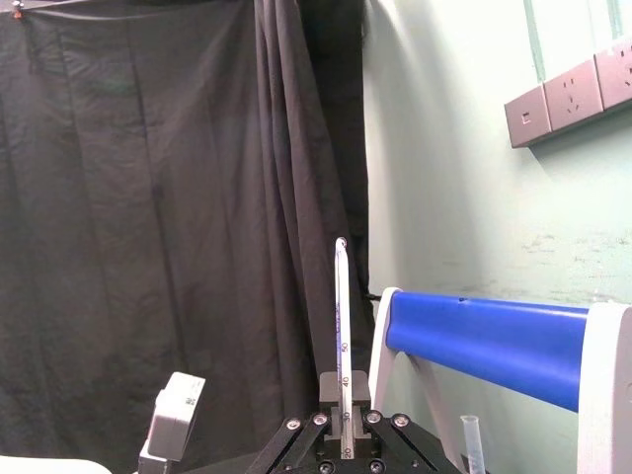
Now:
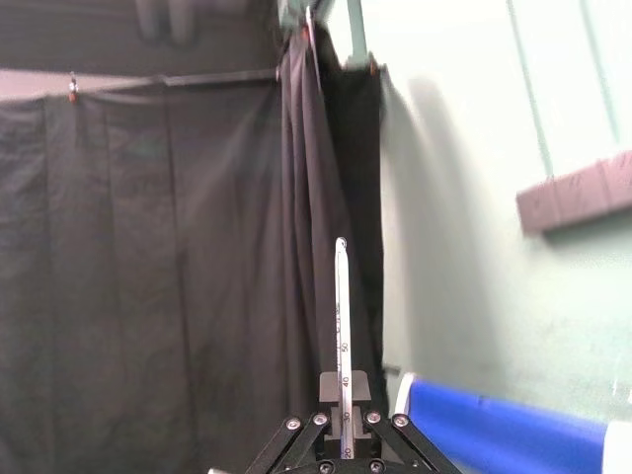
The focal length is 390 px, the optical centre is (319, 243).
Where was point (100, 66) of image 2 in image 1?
out of view
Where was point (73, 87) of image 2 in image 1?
[17, 3]
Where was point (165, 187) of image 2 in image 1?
[134, 116]
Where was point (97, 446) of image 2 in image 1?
[90, 380]
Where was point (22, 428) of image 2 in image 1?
[12, 366]
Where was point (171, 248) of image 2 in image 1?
[146, 182]
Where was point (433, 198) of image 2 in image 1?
[419, 119]
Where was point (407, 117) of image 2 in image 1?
[392, 30]
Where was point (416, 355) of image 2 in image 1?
[402, 283]
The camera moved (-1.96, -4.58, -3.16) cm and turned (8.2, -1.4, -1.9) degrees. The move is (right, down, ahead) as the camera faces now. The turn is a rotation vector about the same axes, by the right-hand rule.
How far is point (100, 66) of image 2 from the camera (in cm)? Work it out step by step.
In image 1: out of view, so can't triangulate
Depth: about 226.0 cm
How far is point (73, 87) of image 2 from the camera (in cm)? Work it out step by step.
In image 1: (17, 3)
Lens distortion: small
With the camera's turn undone = (17, 3) rotated by (-8.2, 1.4, 1.9) degrees = (60, 69)
Parallax in y = 69 - 87 = -18 px
Pixels from centre = 69 - 243 = -174 px
Depth = (focal length * move down - pixels from centre * move ahead) / parallax = (390 * (-4.58) - (-174) * (-3.16)) / (-18) = (-1786.2 - 549.84) / (-18) = -2336.04 / (-18) = 129.8 cm
